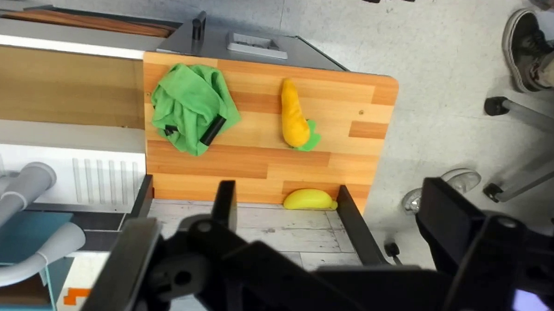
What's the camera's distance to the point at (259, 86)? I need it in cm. 51.4 cm
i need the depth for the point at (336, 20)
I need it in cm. 99.0 cm
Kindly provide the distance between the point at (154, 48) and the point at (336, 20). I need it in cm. 63.5 cm
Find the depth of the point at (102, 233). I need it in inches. 21.1 in
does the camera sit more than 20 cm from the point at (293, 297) no
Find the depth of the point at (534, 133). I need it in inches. 48.7 in
